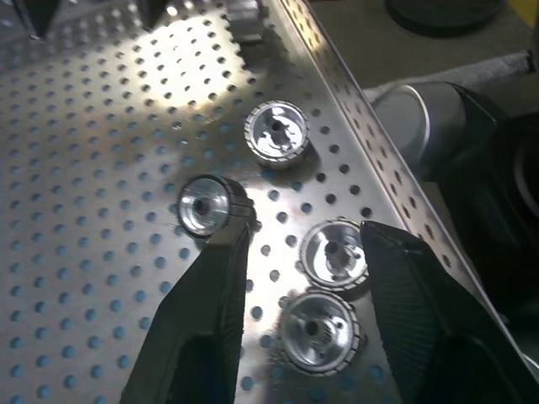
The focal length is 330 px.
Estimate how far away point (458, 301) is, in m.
0.065
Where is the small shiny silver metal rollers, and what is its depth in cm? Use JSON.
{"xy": [335, 256], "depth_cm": 17.2}
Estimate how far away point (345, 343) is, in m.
0.150
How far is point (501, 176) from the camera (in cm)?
22.7
